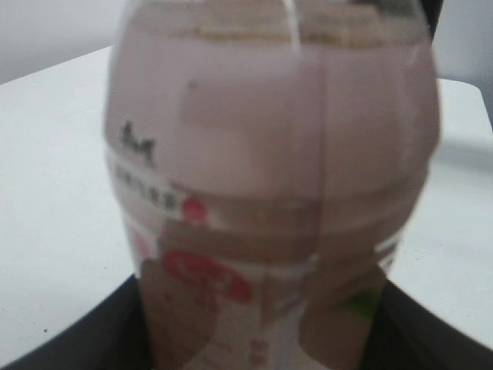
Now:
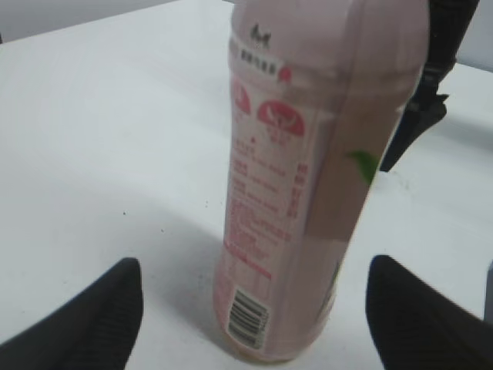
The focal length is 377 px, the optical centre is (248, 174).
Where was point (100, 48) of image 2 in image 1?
[26, 103]
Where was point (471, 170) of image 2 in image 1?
[469, 187]
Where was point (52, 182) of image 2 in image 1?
out of view
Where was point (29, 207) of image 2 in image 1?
out of view
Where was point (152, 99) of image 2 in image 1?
[92, 157]
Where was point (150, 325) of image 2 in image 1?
out of view
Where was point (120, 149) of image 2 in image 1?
[55, 230]
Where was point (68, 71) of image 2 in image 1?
out of view
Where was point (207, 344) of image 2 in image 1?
out of view
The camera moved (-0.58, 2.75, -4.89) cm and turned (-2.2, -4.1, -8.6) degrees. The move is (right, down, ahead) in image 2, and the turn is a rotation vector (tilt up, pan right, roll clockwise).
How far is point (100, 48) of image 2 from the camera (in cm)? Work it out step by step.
Same point in image 1: (26, 103)
Lens distortion: small
With the camera's turn undone = (26, 103) rotated by (2.2, 4.1, 8.6) degrees = (73, 61)
Shift in x = 73 - 100 = -27 px
Pixels from centre = 73 - 248 = -175 px
Depth = (focal length × move right - pixels from centre × move ahead) / shift = (377 × (-0.58) - (-175) × (-4.89)) / (-27) = (-218.66 - 855.75) / (-27) = -1074.41 / (-27) = 39.8 cm
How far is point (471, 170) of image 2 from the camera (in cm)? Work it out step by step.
Same point in image 1: (469, 187)
Lens distortion: small
With the camera's turn undone = (469, 187) rotated by (2.2, 4.1, 8.6) degrees = (503, 209)
Shift in y = 209 - 170 = 39 px
Pixels from centre = 209 - 174 = 35 px
Depth = (focal length × move down - pixels from centre × move ahead) / shift = (377 × 2.75 - 35 × (-4.89)) / 39 = (1036.75 - (-171.15)) / 39 = 1207.9 / 39 = 31.0 cm
